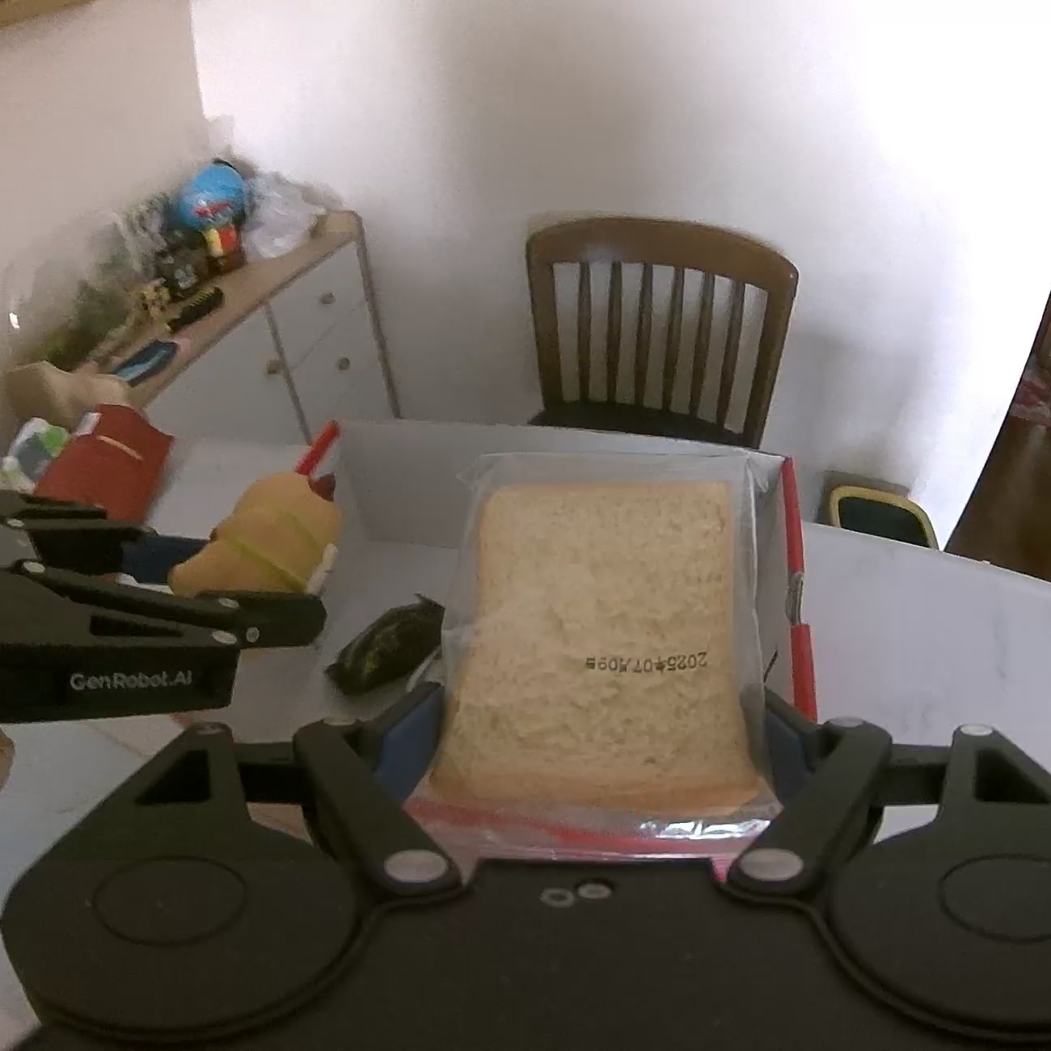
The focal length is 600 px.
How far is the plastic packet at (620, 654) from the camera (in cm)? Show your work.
Real span ~ 7.4 cm
Endpoints: (444, 656), (760, 654)
Span in pixels = sqrt((760 - 444)**2 + (656 - 654)**2) = 316 px
Depth = focal length * real span / span in pixels = 600 * 7.4 / 316 = 14.1 cm
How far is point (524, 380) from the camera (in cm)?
115.7
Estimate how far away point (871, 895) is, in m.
0.048
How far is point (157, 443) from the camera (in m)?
0.467
